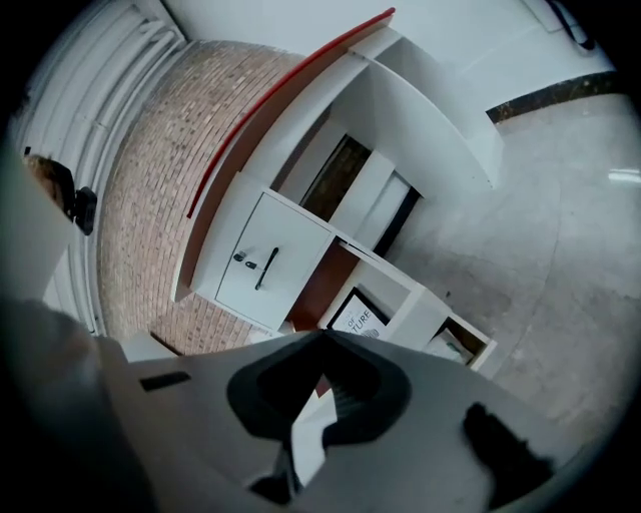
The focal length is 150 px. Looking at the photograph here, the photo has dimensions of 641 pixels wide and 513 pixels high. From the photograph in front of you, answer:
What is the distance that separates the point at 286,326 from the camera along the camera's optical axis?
41.6 centimetres

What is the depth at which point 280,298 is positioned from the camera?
1.169ft

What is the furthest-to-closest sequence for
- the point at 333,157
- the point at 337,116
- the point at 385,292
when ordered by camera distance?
the point at 333,157 → the point at 337,116 → the point at 385,292

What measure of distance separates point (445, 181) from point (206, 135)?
1395 mm

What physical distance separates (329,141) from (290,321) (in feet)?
2.651

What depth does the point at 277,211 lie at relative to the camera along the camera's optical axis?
0.311m

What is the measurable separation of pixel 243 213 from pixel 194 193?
840 millimetres

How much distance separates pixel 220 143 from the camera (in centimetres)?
69.8

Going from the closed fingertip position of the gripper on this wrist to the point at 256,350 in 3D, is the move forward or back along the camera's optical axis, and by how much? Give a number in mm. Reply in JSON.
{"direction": "back", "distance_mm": 39}

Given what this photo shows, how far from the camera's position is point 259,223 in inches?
12.29

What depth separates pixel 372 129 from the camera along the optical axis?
0.539 m

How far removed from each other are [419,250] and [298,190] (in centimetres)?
65.3

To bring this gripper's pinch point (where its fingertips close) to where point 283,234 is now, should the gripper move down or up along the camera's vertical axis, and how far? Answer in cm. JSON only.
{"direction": "up", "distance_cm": 10.1}

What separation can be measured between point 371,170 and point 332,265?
1.889 ft

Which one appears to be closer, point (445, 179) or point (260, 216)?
point (260, 216)

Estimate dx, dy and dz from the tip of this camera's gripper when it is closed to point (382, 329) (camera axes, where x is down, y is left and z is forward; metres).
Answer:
(0.104, -0.133, 0.191)

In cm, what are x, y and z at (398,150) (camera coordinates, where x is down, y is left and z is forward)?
(-49.4, -34.5, 57.5)

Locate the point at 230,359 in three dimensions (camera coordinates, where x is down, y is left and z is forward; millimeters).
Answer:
(48, 44, 56)

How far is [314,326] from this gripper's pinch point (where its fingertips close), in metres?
0.414

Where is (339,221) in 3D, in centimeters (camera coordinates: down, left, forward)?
(-17.4, -7.5, 73.6)

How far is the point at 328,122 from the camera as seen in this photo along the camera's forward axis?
61.3cm

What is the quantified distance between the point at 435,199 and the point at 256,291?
952mm

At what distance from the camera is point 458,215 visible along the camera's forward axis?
0.521 meters

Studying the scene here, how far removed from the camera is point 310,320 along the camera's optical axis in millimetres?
474

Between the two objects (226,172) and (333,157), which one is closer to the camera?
(226,172)

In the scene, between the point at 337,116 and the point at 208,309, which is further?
the point at 208,309

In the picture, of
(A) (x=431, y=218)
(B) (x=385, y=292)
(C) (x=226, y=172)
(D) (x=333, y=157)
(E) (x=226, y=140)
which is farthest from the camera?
(D) (x=333, y=157)
